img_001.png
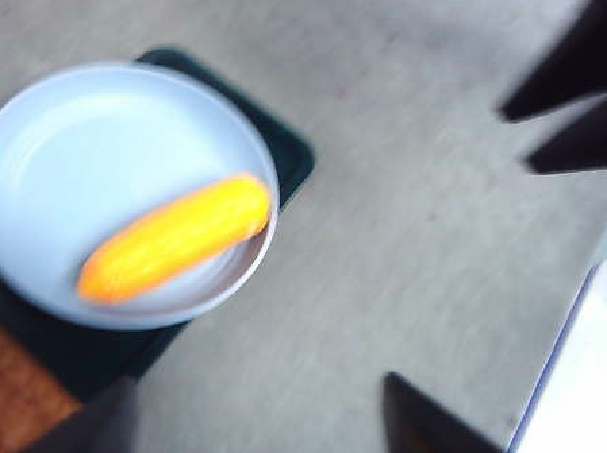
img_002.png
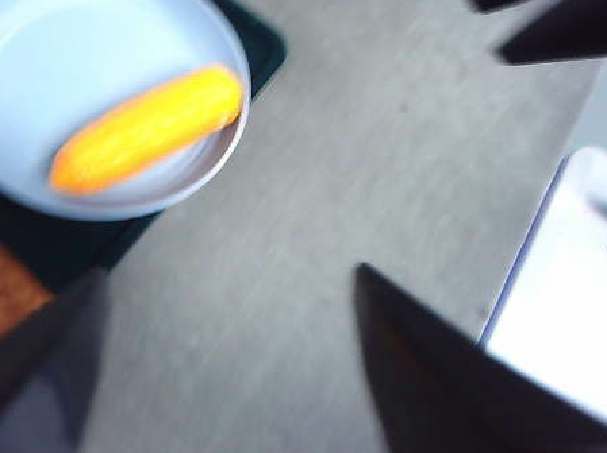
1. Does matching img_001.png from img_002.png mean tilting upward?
Yes.
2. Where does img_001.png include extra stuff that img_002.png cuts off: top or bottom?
Top.
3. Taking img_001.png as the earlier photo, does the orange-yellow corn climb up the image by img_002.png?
Yes.
